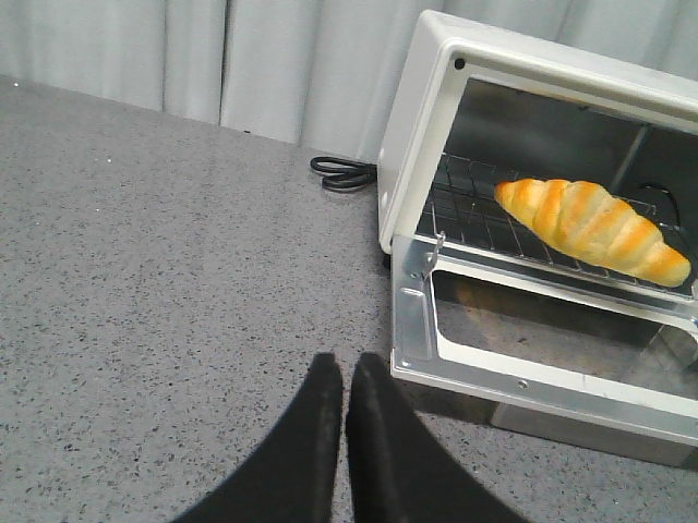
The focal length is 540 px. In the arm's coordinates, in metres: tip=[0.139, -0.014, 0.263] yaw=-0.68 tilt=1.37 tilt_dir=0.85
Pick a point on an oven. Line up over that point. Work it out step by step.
Oven: at (420, 142)
Going straight down, the gripper lands: below the image
Error right in the image ≈ 0.071 m
Error up in the image ≈ 0.308 m
Image right, in the arm's axes = (cos(yaw), sin(yaw)) = (cos(-0.68), sin(-0.68)) = (0.778, -0.629)
Image up, in the arm's axes = (-sin(yaw), cos(yaw)) = (0.629, 0.778)
Move = error right * image right + error up * image up = 0.071 * (0.778, -0.629) + 0.308 * (0.629, 0.778) = (0.249, 0.195) m
Goal = tip + move = (0.139, -0.014) + (0.249, 0.195) = (0.388, 0.181) m
Distance to move = sqrt(0.249^2 + 0.195^2) = 0.316 m
Lined up already (within 0.02 m)? 0.316 >= 0.02, so no
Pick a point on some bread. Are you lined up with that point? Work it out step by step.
Bread: at (594, 227)
Going straight down, the gripper lands: below the image
Error right in the image ≈ 0.209 m
Error up in the image ≈ 0.265 m
Image right, in the arm's axes = (cos(yaw), sin(yaw)) = (cos(-0.68), sin(-0.68)) = (0.778, -0.629)
Image up, in the arm's axes = (-sin(yaw), cos(yaw)) = (0.629, 0.778)
Move = error right * image right + error up * image up = 0.209 * (0.778, -0.629) + 0.265 * (0.629, 0.778) = (0.329, 0.075) m
Goal = tip + move = (0.139, -0.014) + (0.329, 0.075) = (0.468, 0.061) m
Distance to move = sqrt(0.329^2 + 0.075^2) = 0.337 m
Lined up (within 0.02 m)? 0.337 >= 0.02, so no
